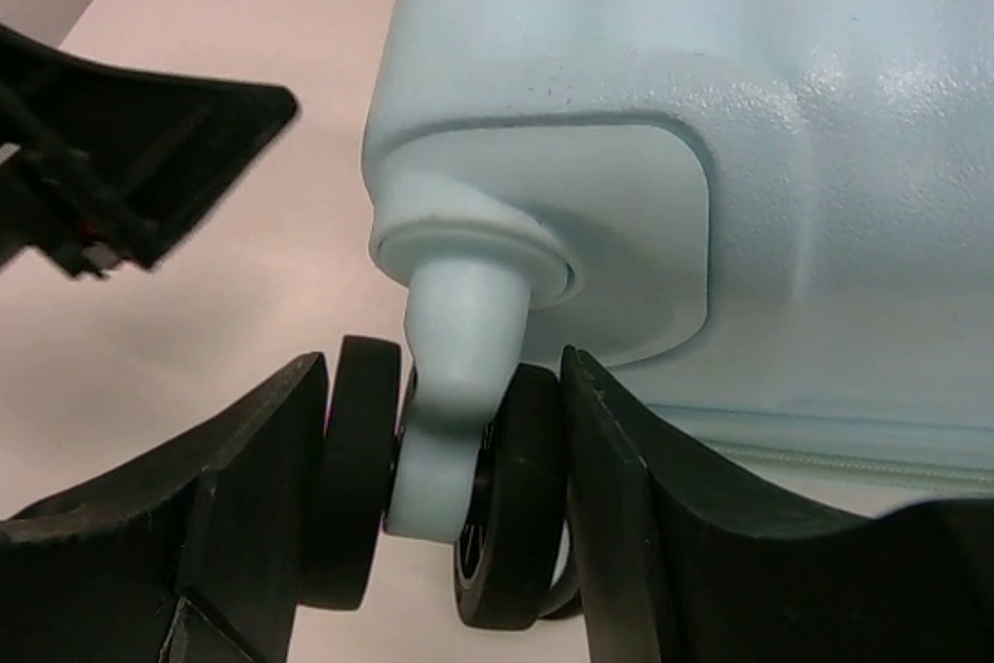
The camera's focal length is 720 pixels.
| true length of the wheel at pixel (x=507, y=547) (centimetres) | 5 |
